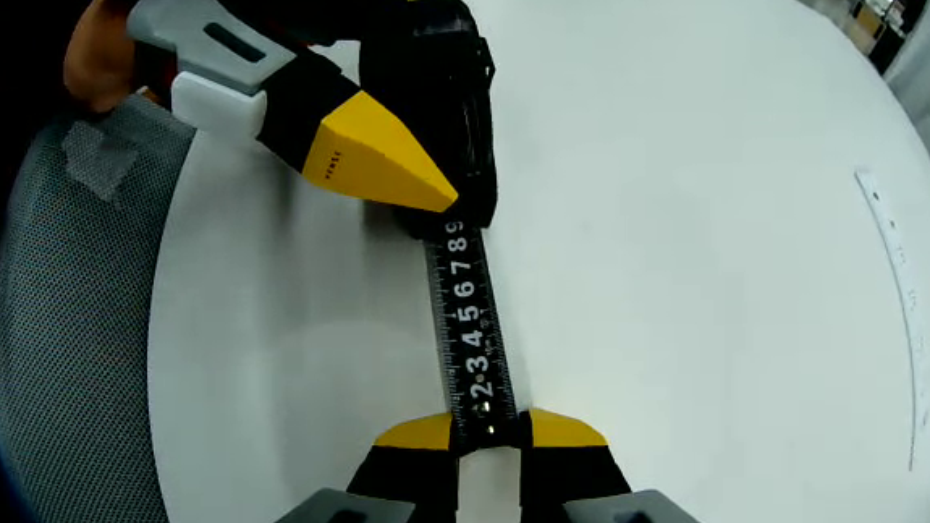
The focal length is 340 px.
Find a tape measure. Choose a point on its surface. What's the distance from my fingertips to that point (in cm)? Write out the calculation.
Where the fingertips would meet: pixel (502, 400), depth ≈ 12.5 cm
Tape measure: pixel (473, 355), depth ≈ 11.4 cm
Ahead = object depth − fingertip depth = 11.4 − 12.5 = -1.1 cm
Right of the fingertips ≈ -1.1 cm
Down from the fingertips ≈ -2.3 cm
Distance = √(ahead² + right² + down²) = √((-1.1)² + (-1.1)² + (-2.3)²) = 2.8 cm
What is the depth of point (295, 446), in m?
0.12
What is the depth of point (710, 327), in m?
0.13
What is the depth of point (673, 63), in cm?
20.7
